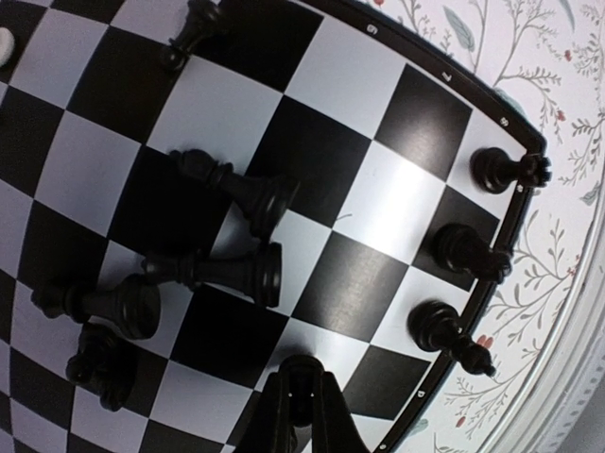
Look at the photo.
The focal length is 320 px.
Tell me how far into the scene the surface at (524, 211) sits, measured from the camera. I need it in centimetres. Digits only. 11.3
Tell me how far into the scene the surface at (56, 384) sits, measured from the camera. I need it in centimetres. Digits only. 9.1
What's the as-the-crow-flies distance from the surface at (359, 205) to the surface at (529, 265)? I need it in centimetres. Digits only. 11.1
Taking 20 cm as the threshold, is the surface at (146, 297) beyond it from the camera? No.
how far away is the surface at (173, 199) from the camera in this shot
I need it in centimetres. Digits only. 9.1
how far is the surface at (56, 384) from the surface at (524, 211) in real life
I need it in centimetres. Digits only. 20.3
